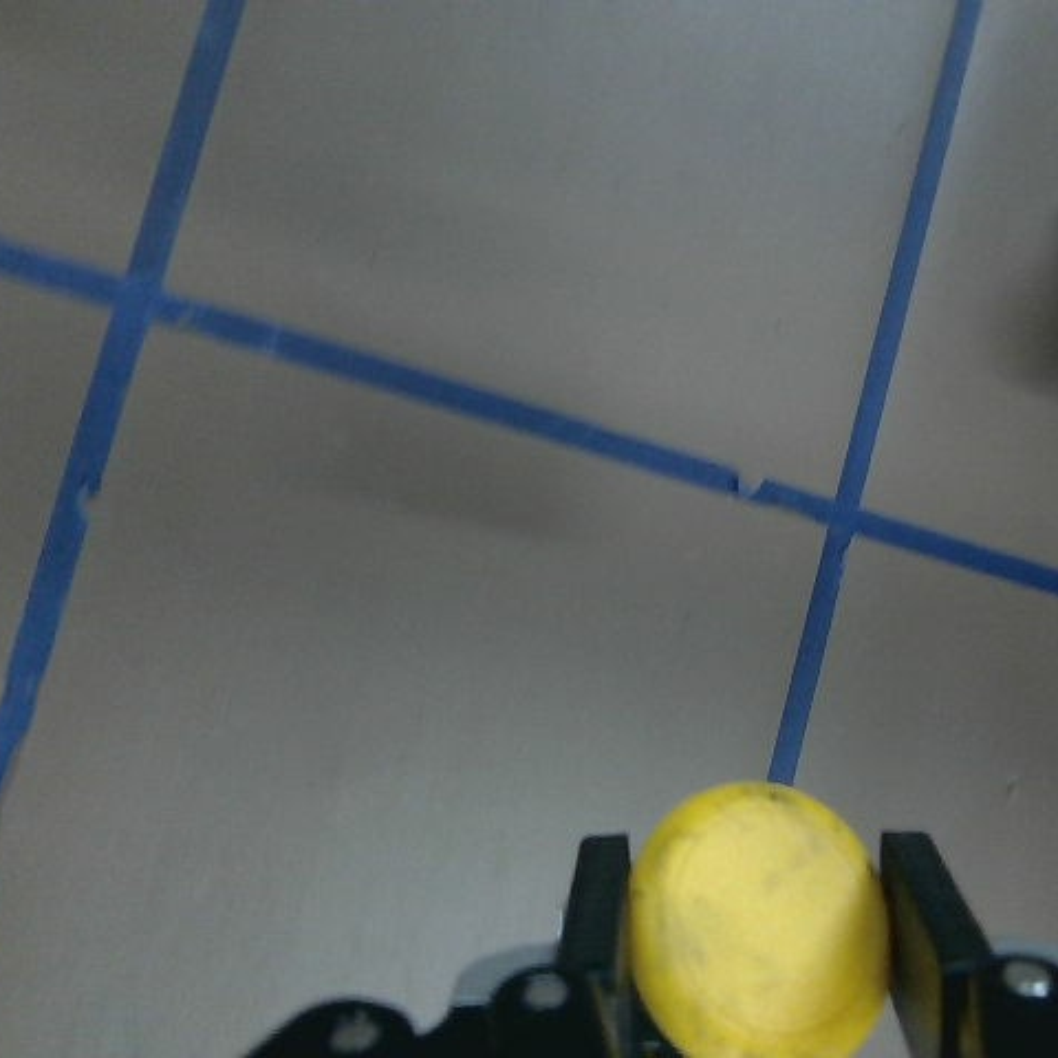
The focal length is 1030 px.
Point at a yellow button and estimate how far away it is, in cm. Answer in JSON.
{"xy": [757, 915], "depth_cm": 13.3}
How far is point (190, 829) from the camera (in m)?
0.309
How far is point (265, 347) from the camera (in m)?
0.314
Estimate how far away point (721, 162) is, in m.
0.357
